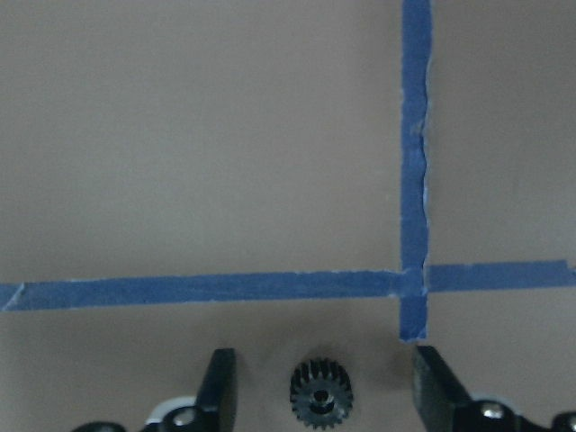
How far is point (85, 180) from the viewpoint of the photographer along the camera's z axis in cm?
14.0

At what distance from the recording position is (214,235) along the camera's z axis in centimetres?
14.4

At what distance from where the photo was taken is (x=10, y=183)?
0.458 ft

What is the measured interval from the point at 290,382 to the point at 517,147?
115 millimetres

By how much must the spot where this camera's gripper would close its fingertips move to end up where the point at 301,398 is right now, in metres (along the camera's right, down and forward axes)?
(-0.008, 0.005, -0.016)

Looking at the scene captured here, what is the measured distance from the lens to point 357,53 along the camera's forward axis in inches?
5.34

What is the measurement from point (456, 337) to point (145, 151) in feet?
0.418

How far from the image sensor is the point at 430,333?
151 millimetres

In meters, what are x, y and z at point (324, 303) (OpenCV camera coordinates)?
(0.012, 0.031, 0.148)

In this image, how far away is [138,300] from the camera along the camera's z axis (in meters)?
0.147

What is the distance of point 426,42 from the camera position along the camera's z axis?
13.6 cm

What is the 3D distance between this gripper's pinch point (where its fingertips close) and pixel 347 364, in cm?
1.3

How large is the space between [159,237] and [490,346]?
12.5 centimetres

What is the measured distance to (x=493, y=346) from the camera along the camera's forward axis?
0.152 metres

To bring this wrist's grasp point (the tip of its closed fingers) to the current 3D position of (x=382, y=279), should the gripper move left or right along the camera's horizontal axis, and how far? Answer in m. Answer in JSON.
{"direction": "right", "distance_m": 0.020}

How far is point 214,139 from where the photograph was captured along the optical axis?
0.139m

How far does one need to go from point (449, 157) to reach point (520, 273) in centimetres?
4.9

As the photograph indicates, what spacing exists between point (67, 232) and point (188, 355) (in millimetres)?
60

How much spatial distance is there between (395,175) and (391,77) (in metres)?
0.032

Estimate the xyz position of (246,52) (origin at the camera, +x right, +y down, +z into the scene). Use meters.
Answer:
(-0.014, -0.053, 0.135)

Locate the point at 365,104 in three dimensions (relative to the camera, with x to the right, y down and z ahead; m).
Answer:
(0.025, -0.037, 0.138)
